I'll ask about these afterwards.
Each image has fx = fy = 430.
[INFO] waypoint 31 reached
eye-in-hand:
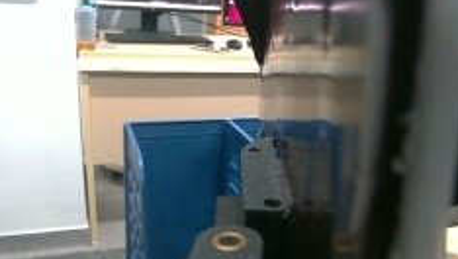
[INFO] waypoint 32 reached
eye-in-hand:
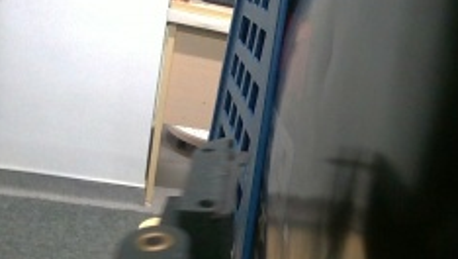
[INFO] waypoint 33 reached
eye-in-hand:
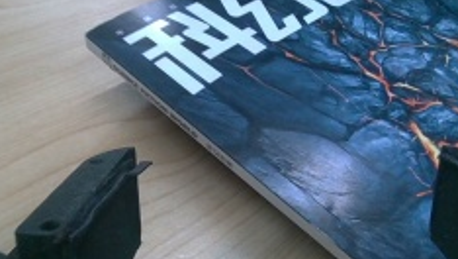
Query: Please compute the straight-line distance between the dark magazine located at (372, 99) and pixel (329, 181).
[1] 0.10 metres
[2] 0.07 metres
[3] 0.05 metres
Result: [3]
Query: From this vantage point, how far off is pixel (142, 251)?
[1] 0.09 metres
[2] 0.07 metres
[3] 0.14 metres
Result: [3]
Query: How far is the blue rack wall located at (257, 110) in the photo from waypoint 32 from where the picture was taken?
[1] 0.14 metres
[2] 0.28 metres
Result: [1]
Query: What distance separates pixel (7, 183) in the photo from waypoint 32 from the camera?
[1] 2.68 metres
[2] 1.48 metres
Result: [2]
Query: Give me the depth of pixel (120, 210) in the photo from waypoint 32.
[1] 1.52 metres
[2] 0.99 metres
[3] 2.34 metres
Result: [1]
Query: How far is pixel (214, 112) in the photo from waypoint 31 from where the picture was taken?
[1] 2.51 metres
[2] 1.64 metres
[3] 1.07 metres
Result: [2]
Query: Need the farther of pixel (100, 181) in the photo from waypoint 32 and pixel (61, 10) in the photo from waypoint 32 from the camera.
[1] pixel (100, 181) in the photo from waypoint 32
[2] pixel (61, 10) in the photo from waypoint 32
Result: [1]
